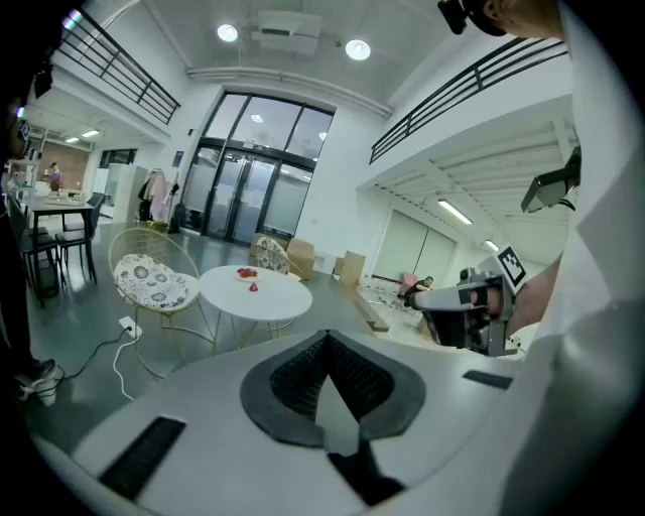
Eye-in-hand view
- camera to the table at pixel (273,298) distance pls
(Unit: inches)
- ~22.9 inches
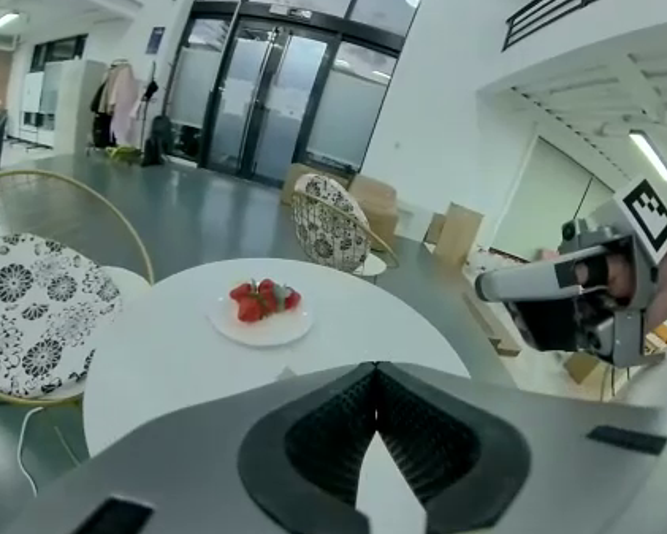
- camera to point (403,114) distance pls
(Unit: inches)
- ~108.8 inches
